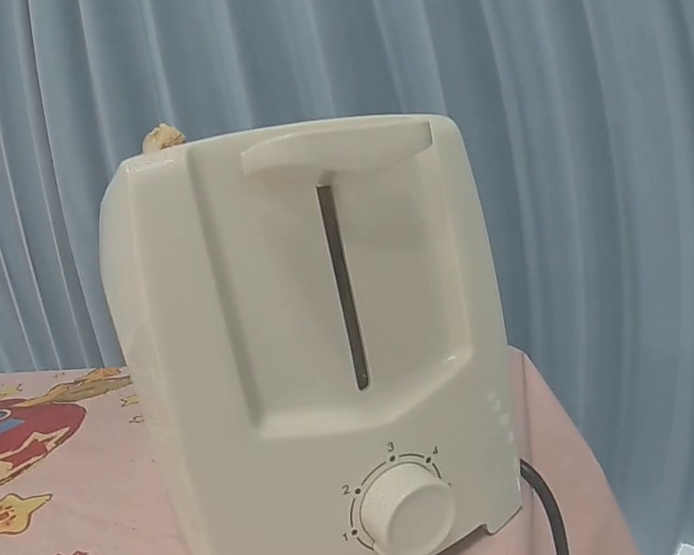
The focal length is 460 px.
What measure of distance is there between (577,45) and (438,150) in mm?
807

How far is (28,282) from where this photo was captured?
133.4 cm

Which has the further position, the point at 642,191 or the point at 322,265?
the point at 642,191

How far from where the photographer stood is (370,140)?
117mm

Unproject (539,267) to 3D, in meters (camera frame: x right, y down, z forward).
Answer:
(0.364, -0.024, 0.859)

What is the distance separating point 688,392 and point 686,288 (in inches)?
8.37

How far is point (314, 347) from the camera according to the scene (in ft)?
0.429

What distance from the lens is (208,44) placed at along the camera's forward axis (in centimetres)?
95.1

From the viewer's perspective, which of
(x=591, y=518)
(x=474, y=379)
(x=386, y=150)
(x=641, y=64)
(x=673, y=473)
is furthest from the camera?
(x=673, y=473)

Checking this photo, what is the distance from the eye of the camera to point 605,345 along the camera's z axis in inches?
32.92

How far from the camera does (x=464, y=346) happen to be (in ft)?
0.508

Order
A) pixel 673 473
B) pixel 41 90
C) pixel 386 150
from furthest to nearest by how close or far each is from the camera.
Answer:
pixel 41 90, pixel 673 473, pixel 386 150

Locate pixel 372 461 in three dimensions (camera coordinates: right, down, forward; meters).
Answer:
(0.009, 0.056, 0.134)

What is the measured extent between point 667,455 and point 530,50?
33.01 inches

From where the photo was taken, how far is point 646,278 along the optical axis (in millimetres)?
786

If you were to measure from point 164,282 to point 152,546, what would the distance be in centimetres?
15.7

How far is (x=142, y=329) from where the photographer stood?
121 mm

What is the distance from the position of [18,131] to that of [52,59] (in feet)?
0.880

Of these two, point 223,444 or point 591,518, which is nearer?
point 223,444

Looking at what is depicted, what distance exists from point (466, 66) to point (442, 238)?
781 mm

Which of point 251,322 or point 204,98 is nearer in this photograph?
point 251,322

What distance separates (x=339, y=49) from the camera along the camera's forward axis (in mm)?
872

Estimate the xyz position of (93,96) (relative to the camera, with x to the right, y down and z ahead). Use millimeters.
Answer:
(-666, -510, 1114)
